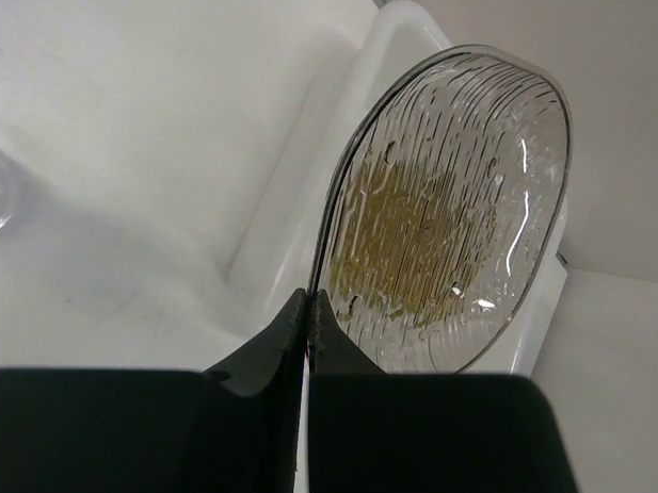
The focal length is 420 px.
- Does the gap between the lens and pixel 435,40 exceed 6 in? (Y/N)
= Y
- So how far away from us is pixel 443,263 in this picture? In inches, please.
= 7.2
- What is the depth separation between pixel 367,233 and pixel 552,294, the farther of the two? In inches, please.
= 27.9
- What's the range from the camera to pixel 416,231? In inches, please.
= 6.7
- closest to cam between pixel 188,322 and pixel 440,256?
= pixel 440,256
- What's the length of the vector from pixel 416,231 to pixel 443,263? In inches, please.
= 0.9
